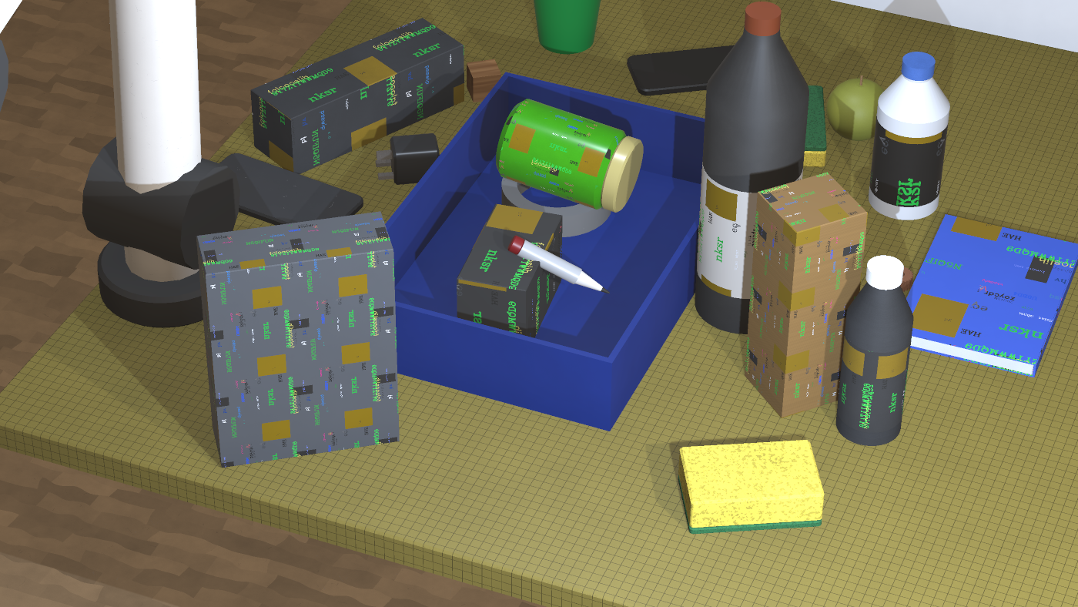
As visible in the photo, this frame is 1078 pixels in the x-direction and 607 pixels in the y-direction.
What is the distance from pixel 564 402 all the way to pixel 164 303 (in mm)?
375

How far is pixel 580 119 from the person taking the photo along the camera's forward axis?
2.497 metres

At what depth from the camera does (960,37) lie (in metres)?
2.816

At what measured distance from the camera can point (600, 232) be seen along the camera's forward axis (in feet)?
8.302

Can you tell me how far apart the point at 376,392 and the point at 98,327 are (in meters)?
0.309

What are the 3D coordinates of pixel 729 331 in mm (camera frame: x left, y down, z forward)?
(-171, 25, 2416)

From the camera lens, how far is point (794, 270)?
7.294ft

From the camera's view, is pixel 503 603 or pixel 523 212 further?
pixel 503 603

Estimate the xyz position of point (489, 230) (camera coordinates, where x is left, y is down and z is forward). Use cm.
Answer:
(4.4, -6.5, 240.4)

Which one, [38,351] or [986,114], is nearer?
[38,351]

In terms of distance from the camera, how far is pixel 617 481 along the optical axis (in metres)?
2.254

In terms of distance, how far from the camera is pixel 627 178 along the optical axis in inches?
98.17

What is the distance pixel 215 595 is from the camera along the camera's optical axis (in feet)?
11.347

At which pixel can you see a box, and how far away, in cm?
(802,291), 224.2 cm

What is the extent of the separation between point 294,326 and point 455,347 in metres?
0.182

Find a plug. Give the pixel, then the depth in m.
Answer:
(408, 158), 2.573 m

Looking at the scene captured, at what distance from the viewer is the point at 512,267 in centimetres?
236.0

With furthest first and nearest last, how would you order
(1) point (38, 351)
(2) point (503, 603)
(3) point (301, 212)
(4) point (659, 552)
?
(2) point (503, 603) > (3) point (301, 212) > (1) point (38, 351) > (4) point (659, 552)

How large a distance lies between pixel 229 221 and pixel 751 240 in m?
0.469
